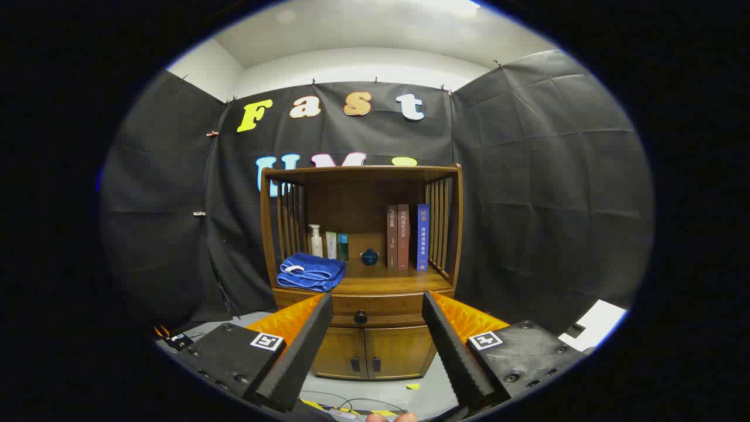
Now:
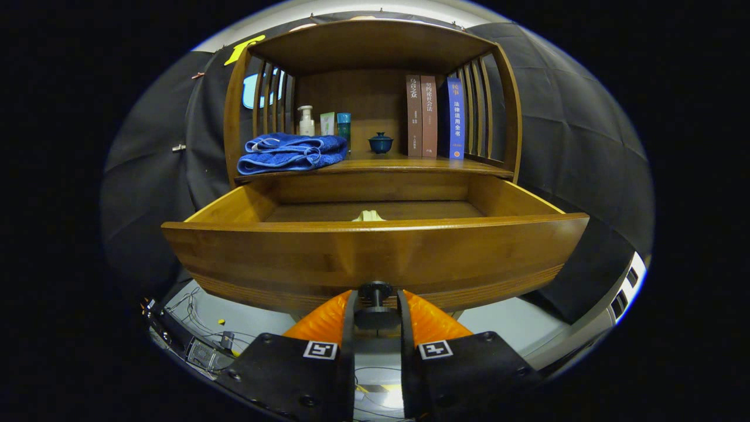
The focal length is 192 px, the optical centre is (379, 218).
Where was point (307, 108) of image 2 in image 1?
[316, 227]
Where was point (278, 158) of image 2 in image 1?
[304, 282]
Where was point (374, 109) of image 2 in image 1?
[365, 224]
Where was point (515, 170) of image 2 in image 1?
[454, 284]
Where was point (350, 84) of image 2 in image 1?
[347, 200]
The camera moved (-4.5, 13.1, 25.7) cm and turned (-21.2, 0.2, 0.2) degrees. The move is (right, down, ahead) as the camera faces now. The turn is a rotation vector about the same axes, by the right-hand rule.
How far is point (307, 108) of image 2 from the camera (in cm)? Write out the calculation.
Same point in image 1: (316, 227)
Lens distortion: too large to triangulate
Depth by eye ≈ 42.3 cm
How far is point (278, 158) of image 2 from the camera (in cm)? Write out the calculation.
Same point in image 1: (304, 282)
Lens distortion: too large to triangulate
Depth by eye ≈ 27.3 cm
